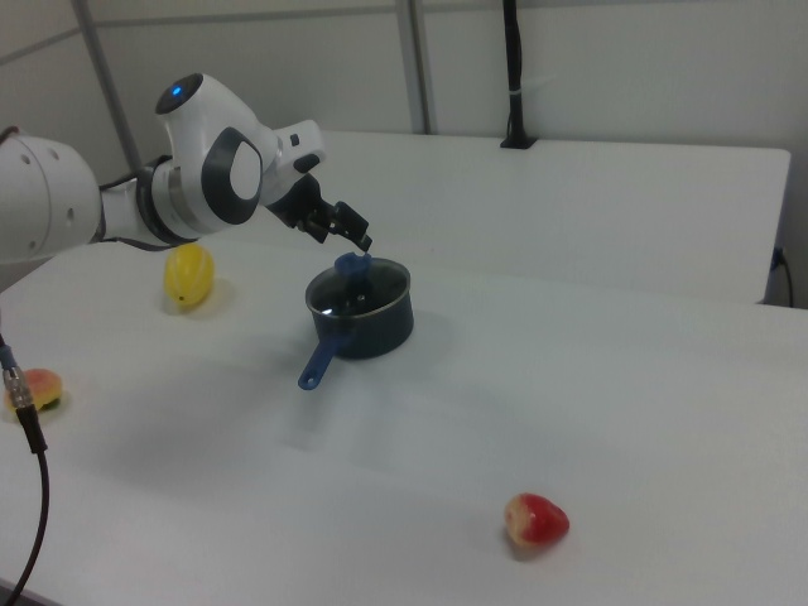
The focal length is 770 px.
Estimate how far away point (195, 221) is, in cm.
87.3
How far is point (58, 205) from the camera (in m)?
0.653
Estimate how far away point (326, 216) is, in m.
1.045
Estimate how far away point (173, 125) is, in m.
0.866
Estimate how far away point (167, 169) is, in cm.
87.7
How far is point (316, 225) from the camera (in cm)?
106.2
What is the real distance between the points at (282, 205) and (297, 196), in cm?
2.3
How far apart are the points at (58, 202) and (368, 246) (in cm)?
50.8
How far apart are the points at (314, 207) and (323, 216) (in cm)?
1.9
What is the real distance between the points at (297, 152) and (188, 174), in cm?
15.9
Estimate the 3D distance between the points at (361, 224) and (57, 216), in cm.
47.1
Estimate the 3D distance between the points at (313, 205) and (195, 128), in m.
0.212
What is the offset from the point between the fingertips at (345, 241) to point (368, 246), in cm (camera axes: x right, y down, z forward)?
3.6, 1.1, -4.3
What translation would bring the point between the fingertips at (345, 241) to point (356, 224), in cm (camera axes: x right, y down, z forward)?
2.1, -1.9, -7.3
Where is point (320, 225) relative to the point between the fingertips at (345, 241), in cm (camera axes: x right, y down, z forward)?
-2.9, -1.6, -8.1
